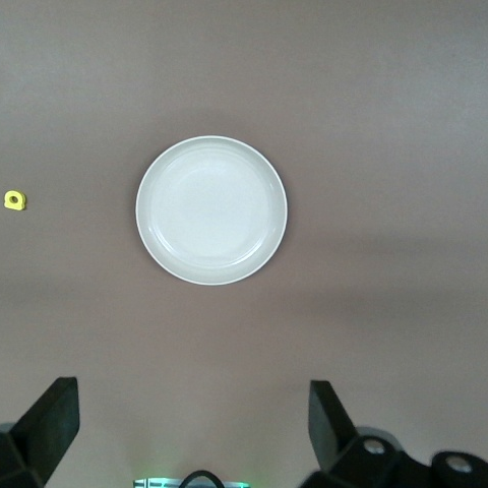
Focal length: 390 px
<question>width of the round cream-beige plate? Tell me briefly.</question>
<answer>20.0 cm or so.</answer>
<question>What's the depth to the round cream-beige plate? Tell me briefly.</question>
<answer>Around 53.4 cm.</answer>
